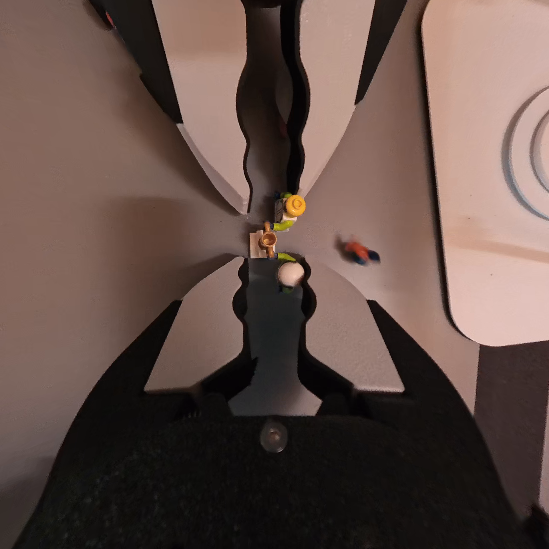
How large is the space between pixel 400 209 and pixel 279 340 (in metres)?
0.116

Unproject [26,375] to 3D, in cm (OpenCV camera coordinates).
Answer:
(-16.8, 6.8, 15.6)

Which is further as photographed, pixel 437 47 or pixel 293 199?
pixel 437 47

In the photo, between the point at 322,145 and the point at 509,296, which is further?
the point at 509,296

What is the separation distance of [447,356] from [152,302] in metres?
0.199

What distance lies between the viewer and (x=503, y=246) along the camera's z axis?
145mm

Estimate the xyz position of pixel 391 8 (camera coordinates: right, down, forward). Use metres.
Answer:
(0.039, -0.089, 0.077)

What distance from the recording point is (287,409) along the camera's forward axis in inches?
6.13

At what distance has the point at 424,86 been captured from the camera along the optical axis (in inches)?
5.72

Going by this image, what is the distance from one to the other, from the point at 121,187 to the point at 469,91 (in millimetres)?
227

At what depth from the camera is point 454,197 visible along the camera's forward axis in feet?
0.473

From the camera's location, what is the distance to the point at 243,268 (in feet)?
0.384

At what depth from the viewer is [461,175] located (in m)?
0.143

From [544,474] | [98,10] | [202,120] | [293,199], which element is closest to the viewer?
[202,120]

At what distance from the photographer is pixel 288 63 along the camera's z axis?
0.301ft

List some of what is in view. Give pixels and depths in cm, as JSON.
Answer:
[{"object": "cup", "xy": [268, 239], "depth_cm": 13.2}, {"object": "yellow-headed minifigure", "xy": [289, 209], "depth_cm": 11.2}, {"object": "board", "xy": [490, 208], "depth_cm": 14.4}, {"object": "cap", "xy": [360, 252], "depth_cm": 14.4}, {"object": "helmeted minifigure", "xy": [290, 274], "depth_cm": 11.0}]

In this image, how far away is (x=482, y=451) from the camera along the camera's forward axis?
51 millimetres
